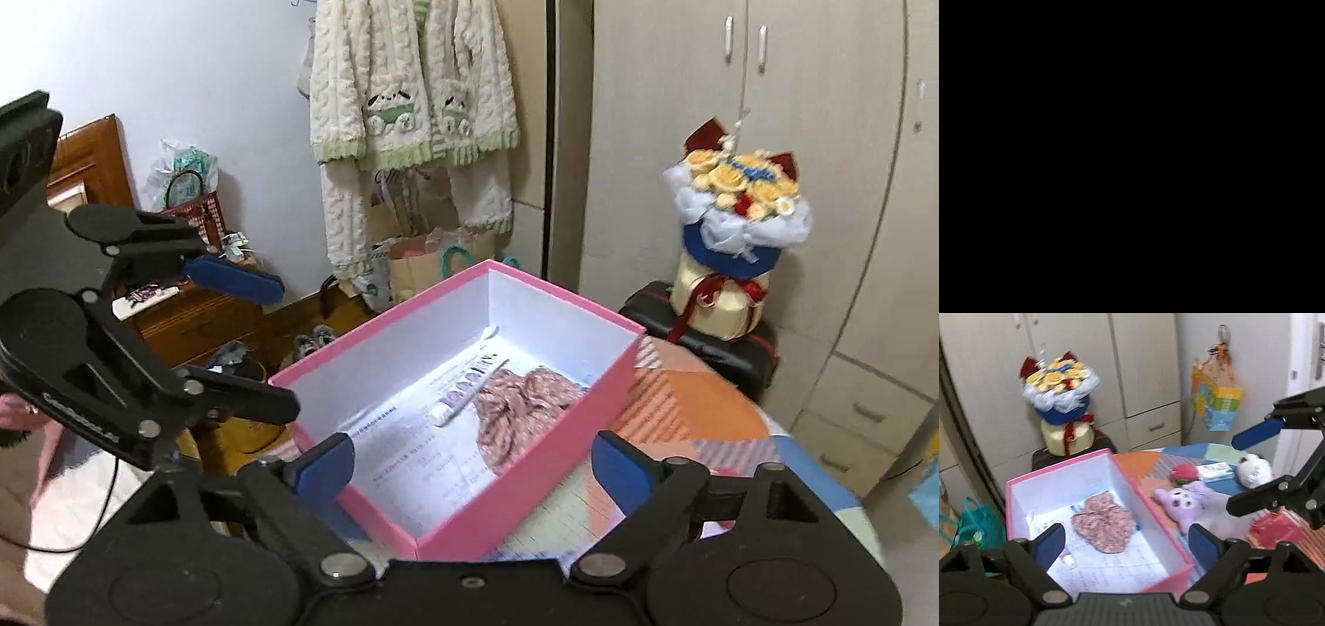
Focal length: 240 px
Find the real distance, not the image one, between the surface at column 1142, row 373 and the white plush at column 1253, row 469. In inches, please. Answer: 32.7 inches
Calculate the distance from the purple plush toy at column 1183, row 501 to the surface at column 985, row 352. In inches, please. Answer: 34.9 inches
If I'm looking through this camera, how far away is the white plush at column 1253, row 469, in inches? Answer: 18.0 inches
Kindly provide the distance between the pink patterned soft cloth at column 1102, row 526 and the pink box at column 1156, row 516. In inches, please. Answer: 3.8 inches
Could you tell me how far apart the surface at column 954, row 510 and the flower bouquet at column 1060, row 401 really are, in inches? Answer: 37.7 inches
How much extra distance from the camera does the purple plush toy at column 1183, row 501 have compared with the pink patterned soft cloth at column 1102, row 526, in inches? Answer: 2.4 inches
